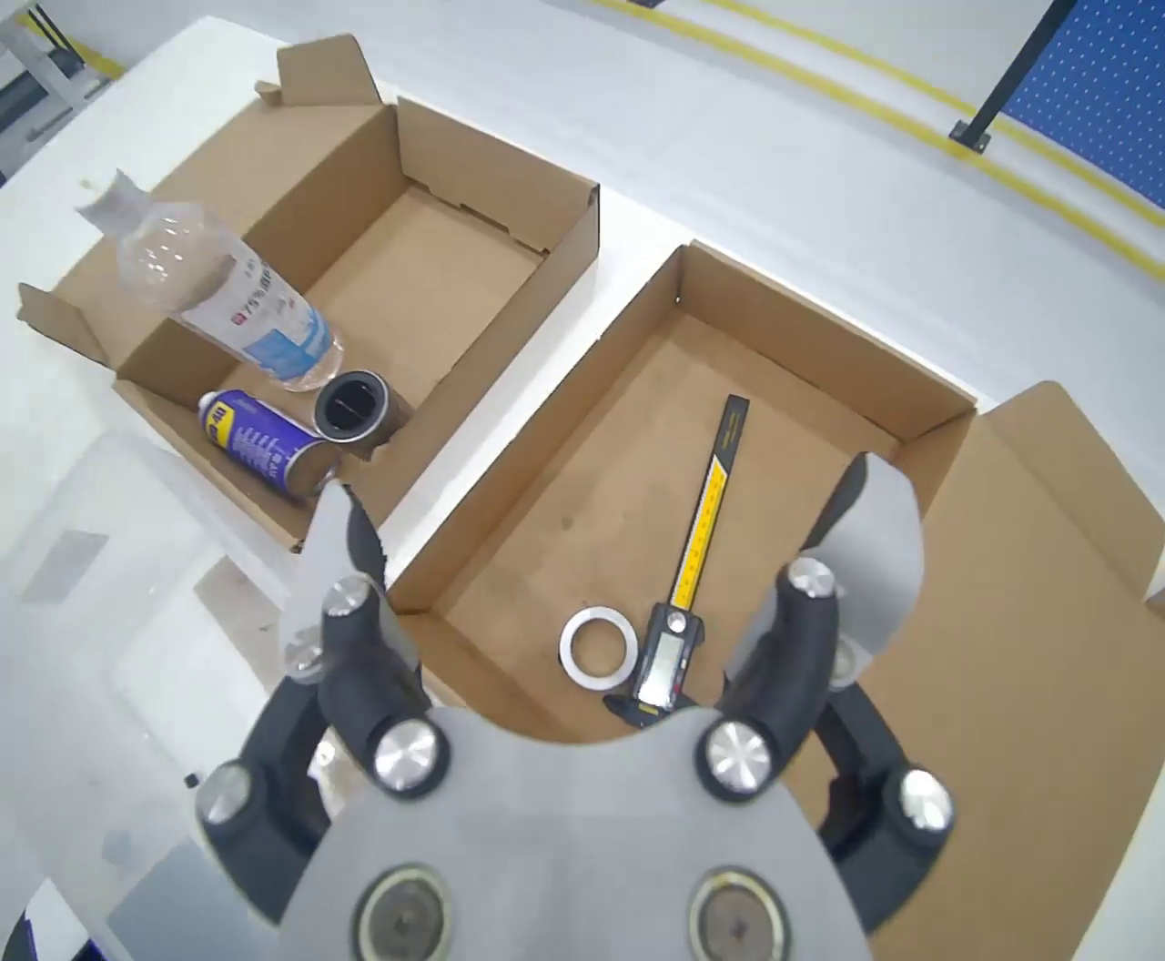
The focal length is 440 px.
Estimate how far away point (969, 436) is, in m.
0.245
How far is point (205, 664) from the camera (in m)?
0.292
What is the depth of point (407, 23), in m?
1.840
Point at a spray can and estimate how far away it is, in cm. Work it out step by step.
Pixel: (252, 431)
Edges: (247, 467), (281, 413)
Apparent span = √((281 - 247)² + (467 - 413)²) = 64 px
Physical span ≈ 4.3 cm
Distance = focal length × physical span / apparent span = 440 × 4.3 / 64 = 29.6 cm
